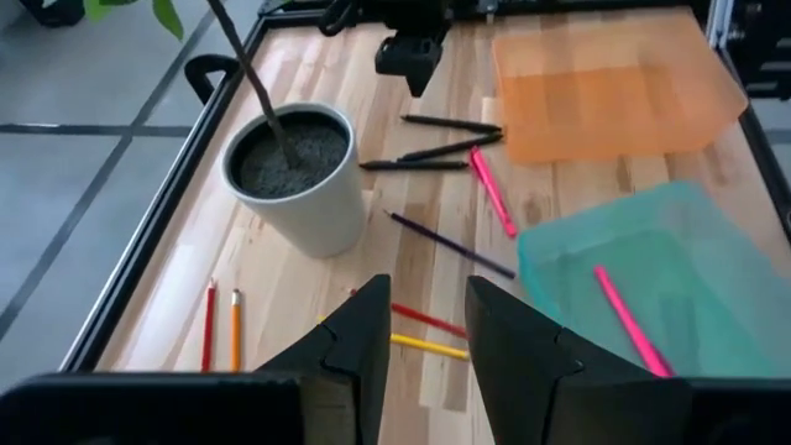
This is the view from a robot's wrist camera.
**How much more must the gripper move forward for its fingers to be level with the pink pen located at 476,158?
A) 41.7 cm B) 71.2 cm**
A)

**How much more must the gripper move forward for its fingers to be level with the white pot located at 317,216?
A) 48.6 cm B) 27.2 cm**
B)

**How much more must the gripper move forward for its fingers to be level with the thin black stick located at 249,68?
A) 24.4 cm B) 13.0 cm C) 6.9 cm D) 3.7 cm**
A)

**How much more must the gripper move forward for its fingers to be level with the translucent teal plastic tray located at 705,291?
A) 53.3 cm B) 25.3 cm**
B)

**Looking at this wrist-camera photo, should the end effector go up or down to be pointed right at the thin black stick located at 249,68?
A) down B) up**
B)

**Tell me if the tool tip is pointed at the pink pen located at 476,158 with no more than 5 cm of miss.
A) No B) Yes**
A)

